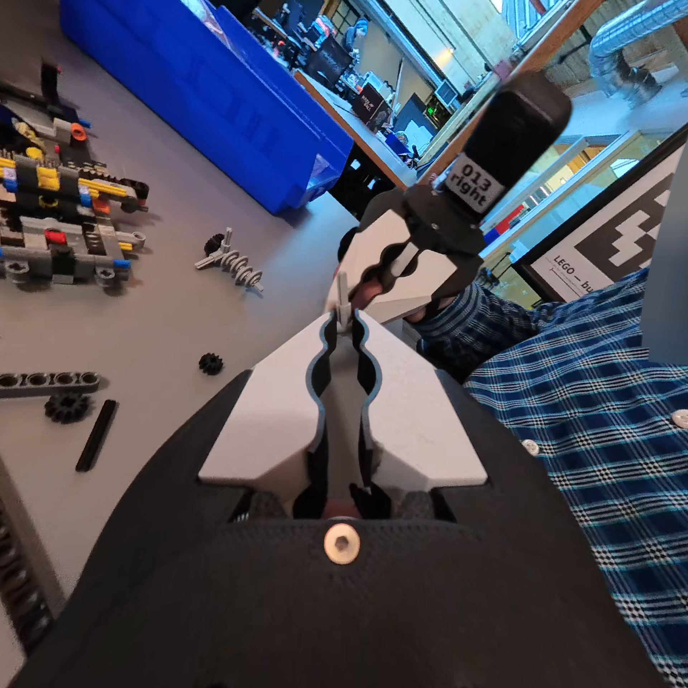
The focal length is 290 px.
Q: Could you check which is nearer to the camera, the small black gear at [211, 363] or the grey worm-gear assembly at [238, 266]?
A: That's the small black gear.
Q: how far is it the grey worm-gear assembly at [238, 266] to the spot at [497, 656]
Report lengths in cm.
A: Estimated: 24.7 cm.
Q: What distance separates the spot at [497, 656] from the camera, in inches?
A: 1.5 in, roughly.
